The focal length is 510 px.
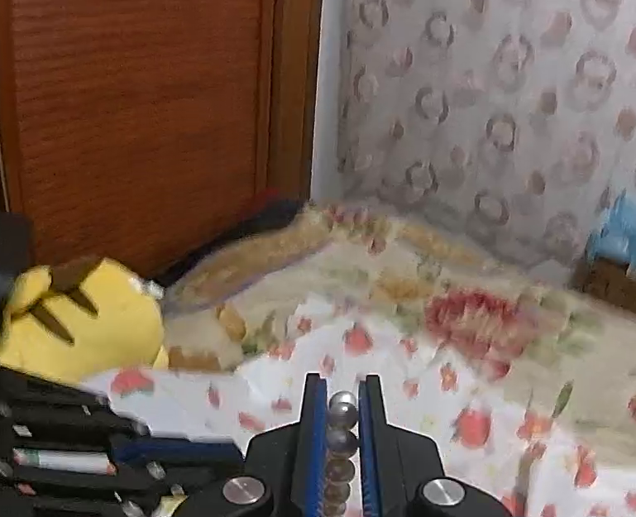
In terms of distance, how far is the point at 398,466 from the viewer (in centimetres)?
8.9

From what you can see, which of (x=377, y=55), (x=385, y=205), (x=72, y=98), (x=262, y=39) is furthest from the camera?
(x=385, y=205)

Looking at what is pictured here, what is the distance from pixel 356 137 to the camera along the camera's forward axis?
2.319 metres

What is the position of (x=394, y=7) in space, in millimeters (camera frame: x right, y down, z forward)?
(316, -1070, 1964)

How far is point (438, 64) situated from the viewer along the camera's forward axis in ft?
6.400

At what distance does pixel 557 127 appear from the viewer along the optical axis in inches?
69.21

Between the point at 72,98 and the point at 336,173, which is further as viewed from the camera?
the point at 336,173

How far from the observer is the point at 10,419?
17.9 centimetres

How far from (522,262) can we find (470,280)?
866mm

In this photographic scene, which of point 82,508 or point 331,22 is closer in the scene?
point 82,508

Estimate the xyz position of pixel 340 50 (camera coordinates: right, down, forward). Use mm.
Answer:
(95, -954, 2199)

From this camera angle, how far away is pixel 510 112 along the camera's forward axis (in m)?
1.847

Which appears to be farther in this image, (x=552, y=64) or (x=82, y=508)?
(x=552, y=64)

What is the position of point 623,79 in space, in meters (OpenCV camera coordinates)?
(1.106, -0.662, 1.540)

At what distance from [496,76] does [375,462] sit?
201.5 centimetres

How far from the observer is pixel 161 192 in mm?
1127

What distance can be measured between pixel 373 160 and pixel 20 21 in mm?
1774

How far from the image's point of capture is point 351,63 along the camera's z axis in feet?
7.175

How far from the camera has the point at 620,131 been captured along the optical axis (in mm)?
1617

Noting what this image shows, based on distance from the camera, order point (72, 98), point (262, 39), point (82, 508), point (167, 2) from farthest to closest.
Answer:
point (262, 39), point (167, 2), point (72, 98), point (82, 508)

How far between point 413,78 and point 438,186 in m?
0.478

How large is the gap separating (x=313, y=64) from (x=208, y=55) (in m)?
1.177

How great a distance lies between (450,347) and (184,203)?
696mm
